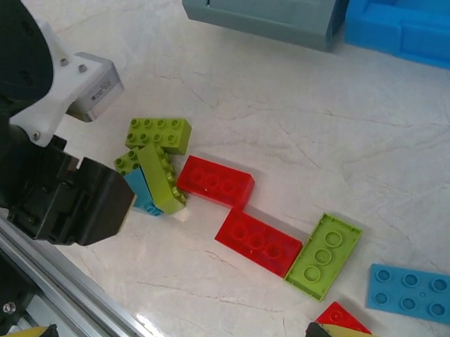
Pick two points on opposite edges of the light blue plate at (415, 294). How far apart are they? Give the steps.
True size ≈ 3.2 cm
Edges: (412, 317), (420, 270)
Size in the image = √((420 − 412)² + (317 − 270)²) = 48 px
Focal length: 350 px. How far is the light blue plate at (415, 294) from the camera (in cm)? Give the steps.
Depth = focal length × true size ÷ size in the image = 350 × 3.2 ÷ 48 = 23.3 cm
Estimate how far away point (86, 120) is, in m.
0.251
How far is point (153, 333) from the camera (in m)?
0.319
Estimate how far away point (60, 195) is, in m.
0.219
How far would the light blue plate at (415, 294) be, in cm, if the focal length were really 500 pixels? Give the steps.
Depth = focal length × true size ÷ size in the image = 500 × 3.2 ÷ 48 = 33.3 cm
